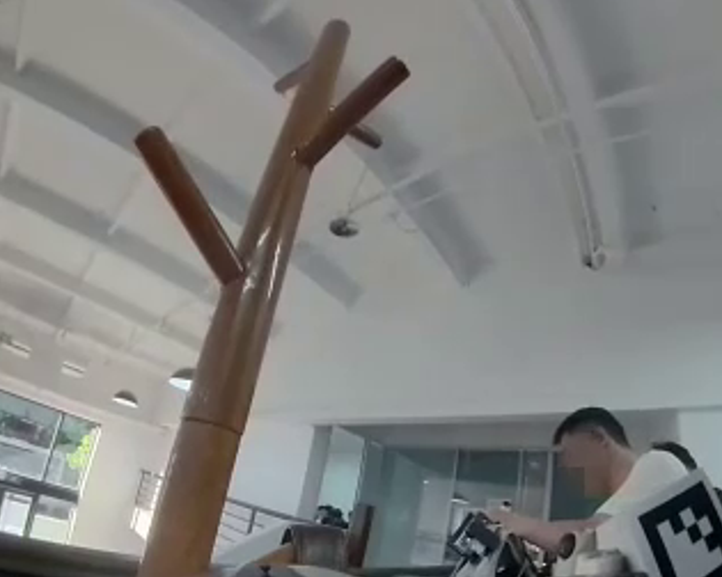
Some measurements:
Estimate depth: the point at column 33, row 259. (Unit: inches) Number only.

136.2

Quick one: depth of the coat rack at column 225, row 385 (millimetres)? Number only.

143

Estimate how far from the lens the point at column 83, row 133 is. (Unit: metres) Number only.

2.553

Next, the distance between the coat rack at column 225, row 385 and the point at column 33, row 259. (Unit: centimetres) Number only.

537.5

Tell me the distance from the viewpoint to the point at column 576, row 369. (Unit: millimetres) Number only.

2918

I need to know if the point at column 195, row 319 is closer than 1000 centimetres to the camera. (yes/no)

yes

